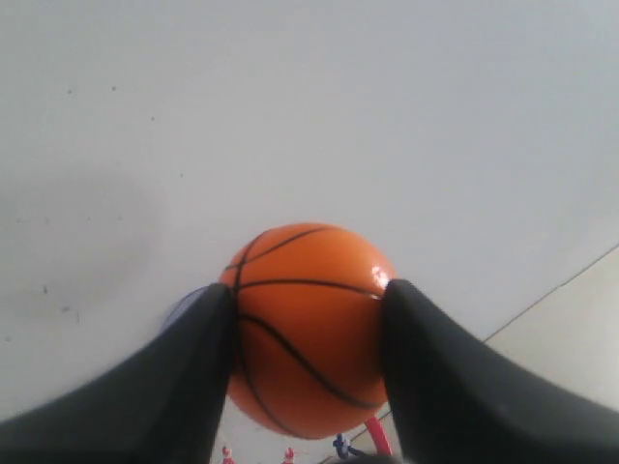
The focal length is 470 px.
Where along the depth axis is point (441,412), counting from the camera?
7.2 centimeters.

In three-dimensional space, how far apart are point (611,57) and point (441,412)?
35.9 centimeters.

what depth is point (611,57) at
33.9 centimeters.

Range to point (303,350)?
11.0 centimeters.

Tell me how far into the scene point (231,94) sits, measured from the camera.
17.7 centimeters.

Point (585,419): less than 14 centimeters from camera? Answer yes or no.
Yes.

